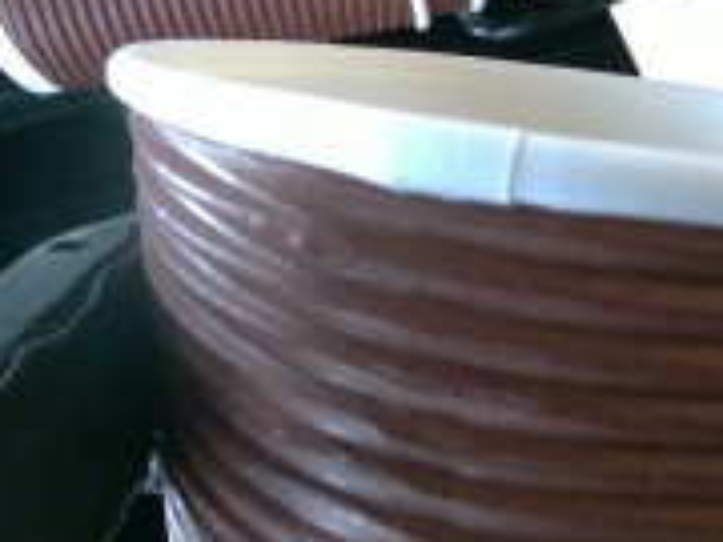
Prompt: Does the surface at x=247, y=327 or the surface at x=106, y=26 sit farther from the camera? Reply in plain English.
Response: The surface at x=106, y=26 is the more distant one.

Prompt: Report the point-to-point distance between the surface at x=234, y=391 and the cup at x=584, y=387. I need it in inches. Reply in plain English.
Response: My estimate is 1.0 inches.

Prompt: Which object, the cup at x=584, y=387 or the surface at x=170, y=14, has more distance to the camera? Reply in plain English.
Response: The more distant is the surface at x=170, y=14.

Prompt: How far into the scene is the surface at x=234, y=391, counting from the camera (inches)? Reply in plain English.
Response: Estimated at 2.6 inches.

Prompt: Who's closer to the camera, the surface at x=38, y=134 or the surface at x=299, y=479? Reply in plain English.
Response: The surface at x=299, y=479, it seems.

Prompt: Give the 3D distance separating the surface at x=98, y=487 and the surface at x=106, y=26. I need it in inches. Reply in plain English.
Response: It comes to 6.8 inches.

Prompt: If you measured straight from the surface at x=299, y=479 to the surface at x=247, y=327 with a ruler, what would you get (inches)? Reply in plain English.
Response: Looks like 0.5 inches.

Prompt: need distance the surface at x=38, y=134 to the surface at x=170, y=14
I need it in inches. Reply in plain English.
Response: I'd say 55.7 inches.

